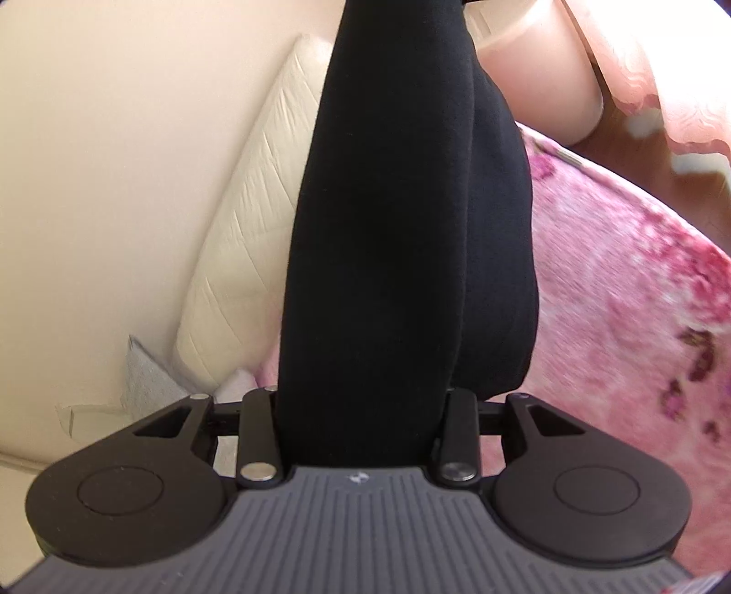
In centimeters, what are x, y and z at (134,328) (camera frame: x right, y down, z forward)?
(-82.8, 8.7, 103.3)

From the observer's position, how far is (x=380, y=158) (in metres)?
0.078

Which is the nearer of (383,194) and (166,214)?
(383,194)

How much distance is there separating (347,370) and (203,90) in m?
0.935

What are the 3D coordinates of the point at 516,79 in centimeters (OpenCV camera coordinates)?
(32.5, -47.3, 54.6)

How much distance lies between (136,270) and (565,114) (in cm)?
136.0

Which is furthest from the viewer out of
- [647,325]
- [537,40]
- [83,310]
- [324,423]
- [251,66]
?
[83,310]

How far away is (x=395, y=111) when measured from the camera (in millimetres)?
76

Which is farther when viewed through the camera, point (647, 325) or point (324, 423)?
point (647, 325)

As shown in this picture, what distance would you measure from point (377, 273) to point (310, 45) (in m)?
0.882

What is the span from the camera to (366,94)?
0.077 metres

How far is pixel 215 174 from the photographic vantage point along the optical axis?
85.5 cm

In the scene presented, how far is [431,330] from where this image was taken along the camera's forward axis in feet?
0.268

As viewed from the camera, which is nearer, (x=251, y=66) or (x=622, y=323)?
(x=622, y=323)

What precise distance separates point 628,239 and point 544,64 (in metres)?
0.443

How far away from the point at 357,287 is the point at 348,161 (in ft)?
0.103

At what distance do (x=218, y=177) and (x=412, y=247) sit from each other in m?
0.956

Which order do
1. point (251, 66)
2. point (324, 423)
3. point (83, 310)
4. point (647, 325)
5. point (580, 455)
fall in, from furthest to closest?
point (83, 310)
point (251, 66)
point (647, 325)
point (324, 423)
point (580, 455)

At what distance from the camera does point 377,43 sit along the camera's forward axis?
73 millimetres

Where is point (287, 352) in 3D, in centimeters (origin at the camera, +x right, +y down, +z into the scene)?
(-1.9, 1.2, 8.4)

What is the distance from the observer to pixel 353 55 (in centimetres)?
7.6

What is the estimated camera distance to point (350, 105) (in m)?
0.078

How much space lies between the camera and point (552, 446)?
6.6 centimetres
